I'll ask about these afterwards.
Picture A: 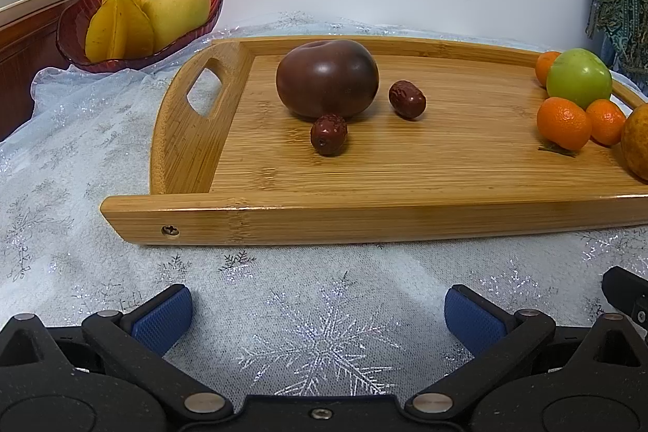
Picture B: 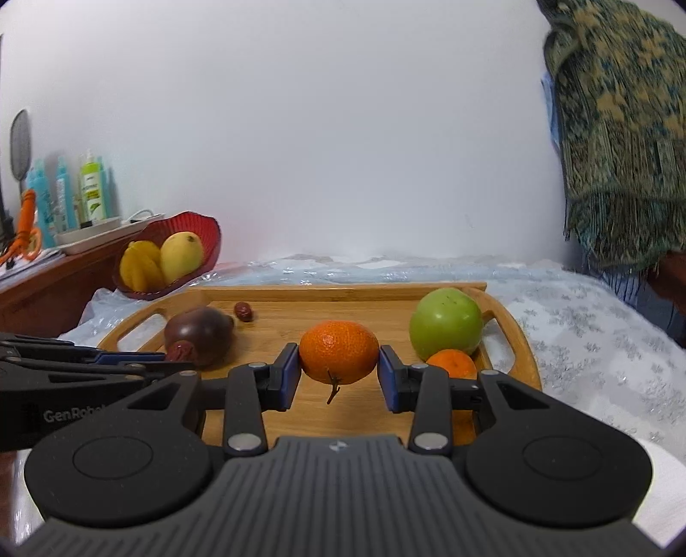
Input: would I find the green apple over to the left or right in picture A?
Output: Right.
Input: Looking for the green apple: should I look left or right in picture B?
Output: Right.
